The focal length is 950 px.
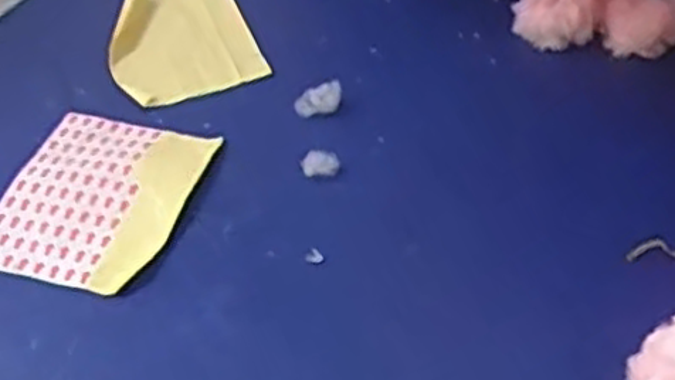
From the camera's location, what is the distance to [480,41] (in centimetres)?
60.3

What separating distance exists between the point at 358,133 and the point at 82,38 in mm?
194

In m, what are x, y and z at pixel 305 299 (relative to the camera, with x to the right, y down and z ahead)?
(-0.015, 0.053, 0.459)

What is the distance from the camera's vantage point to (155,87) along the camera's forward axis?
0.56 m

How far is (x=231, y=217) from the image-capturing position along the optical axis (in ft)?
1.64

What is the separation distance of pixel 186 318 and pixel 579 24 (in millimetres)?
303

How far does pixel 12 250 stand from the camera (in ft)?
1.59

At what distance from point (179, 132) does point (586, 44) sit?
250 mm

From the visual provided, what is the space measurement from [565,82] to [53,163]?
300 mm

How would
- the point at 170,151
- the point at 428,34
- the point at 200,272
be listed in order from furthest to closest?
the point at 428,34 → the point at 170,151 → the point at 200,272

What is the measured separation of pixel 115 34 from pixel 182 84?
0.06 m

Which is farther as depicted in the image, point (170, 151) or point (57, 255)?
point (170, 151)

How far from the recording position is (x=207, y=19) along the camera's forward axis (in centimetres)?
58.8

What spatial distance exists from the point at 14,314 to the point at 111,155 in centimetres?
11.0

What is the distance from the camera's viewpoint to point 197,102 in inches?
22.36

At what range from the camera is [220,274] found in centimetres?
46.9

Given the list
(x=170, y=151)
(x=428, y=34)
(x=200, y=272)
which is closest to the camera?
(x=200, y=272)

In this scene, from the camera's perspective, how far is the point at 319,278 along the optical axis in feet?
1.53

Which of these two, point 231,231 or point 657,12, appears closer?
point 231,231

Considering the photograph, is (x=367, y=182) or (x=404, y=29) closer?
(x=367, y=182)

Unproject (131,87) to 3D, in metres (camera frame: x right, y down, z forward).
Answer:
(-0.123, -0.061, 0.563)

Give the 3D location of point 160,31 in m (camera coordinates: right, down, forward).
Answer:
(-0.110, -0.098, 0.591)

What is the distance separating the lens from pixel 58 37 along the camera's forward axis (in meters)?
0.61
